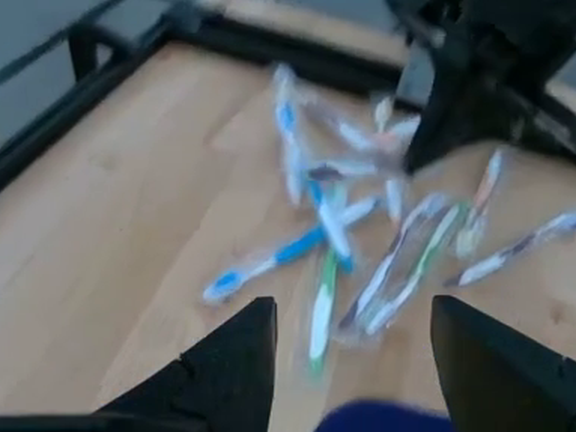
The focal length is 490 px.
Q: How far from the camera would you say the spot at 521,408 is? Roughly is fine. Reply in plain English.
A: The distance between the lens and the spot at 521,408 is 7 centimetres.
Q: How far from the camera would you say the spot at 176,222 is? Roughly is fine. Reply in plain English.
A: The distance between the lens and the spot at 176,222 is 40 centimetres.
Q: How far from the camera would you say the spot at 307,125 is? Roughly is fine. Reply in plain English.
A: The distance between the lens and the spot at 307,125 is 51 centimetres.
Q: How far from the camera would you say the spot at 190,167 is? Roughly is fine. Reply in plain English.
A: The distance between the lens and the spot at 190,167 is 45 centimetres.
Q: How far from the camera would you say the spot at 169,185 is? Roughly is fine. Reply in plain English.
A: The distance between the lens and the spot at 169,185 is 43 centimetres.
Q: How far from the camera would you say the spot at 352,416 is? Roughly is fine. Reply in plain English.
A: The distance between the lens and the spot at 352,416 is 31 centimetres.
